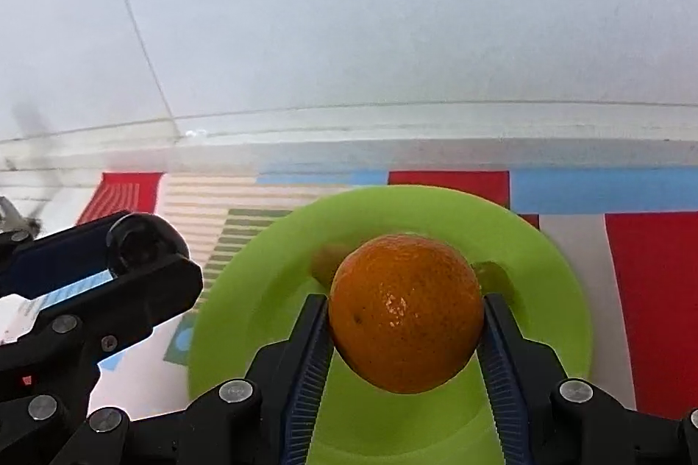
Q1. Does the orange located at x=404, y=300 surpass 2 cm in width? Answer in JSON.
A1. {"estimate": true}

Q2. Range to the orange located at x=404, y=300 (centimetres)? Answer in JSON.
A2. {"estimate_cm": 10.0}

